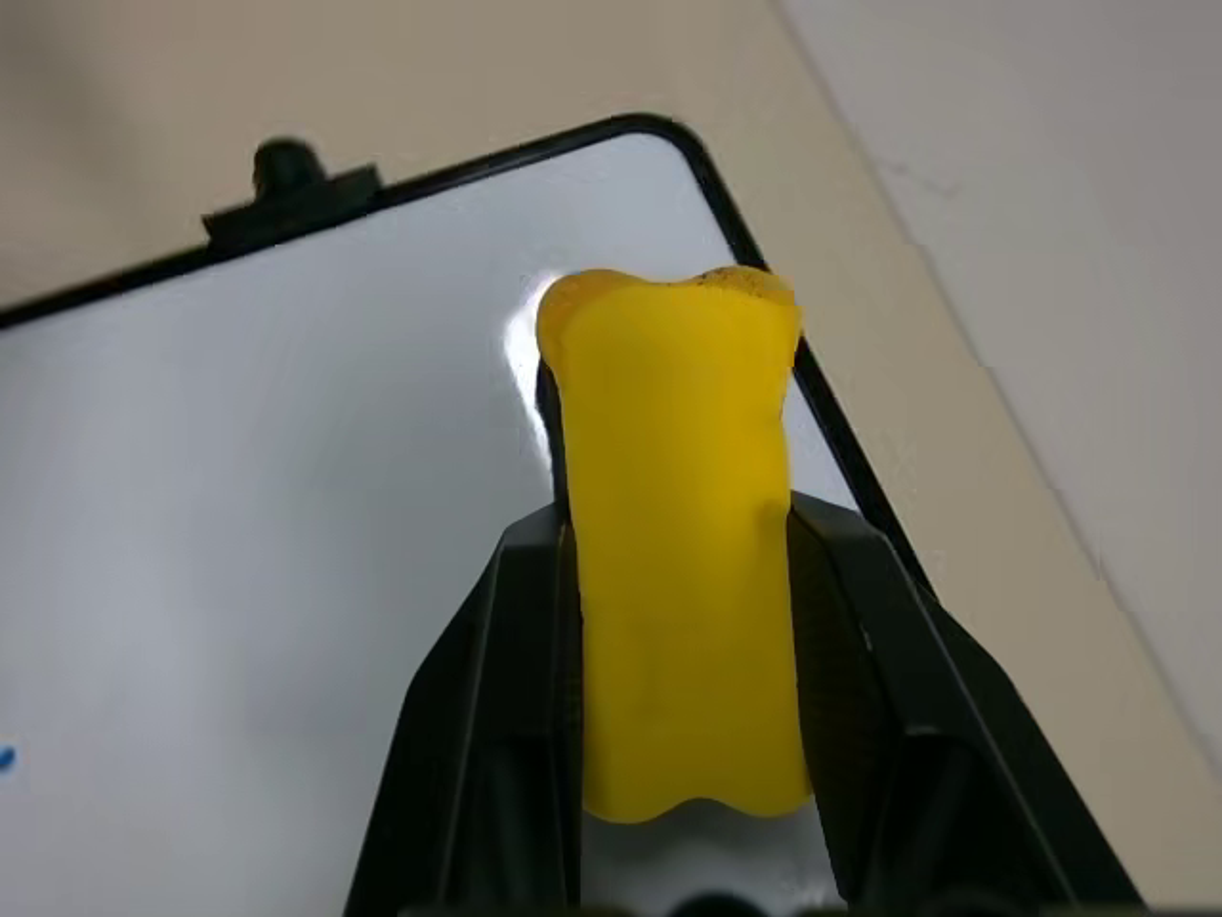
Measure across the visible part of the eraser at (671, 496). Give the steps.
True span ≈ 6.1 cm
Edge pixels: (666, 283), (680, 803)
Span in pixels = √((680 - 666)² + (803 - 283)²) = 520 px
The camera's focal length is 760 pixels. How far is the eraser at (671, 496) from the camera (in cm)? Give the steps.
Distance from the camera = focal length · true span / span in pixels = 760 · 6.1 / 520 = 8.9 cm
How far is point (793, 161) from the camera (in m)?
0.161
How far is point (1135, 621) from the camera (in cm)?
13.6
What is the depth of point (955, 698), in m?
0.064
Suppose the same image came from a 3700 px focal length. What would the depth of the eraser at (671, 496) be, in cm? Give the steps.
Distance from the camera = focal length · true span / span in pixels = 3700 · 6.1 / 520 = 43.4 cm
